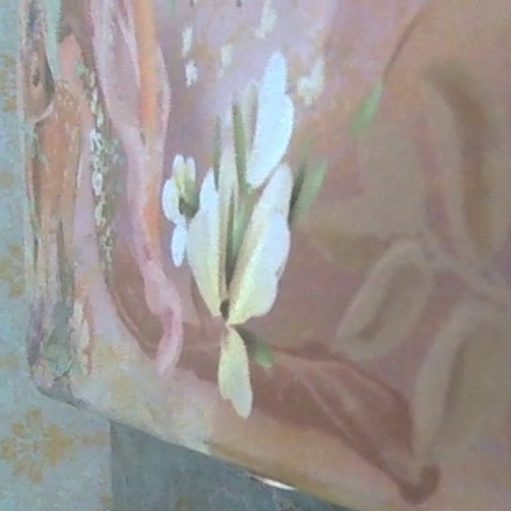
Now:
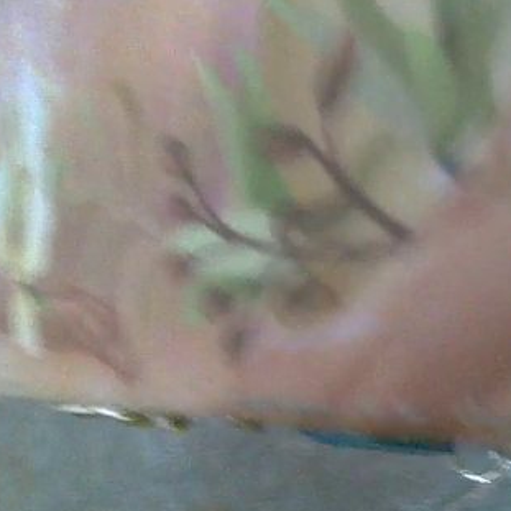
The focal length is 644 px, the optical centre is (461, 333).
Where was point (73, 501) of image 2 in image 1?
[184, 470]
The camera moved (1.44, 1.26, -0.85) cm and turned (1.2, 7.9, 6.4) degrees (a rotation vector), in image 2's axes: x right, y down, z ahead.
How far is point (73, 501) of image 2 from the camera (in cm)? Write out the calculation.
In image 1: (184, 470)
Lens distortion: too large to triangulate
Estimated depth ≈ 32.4 cm
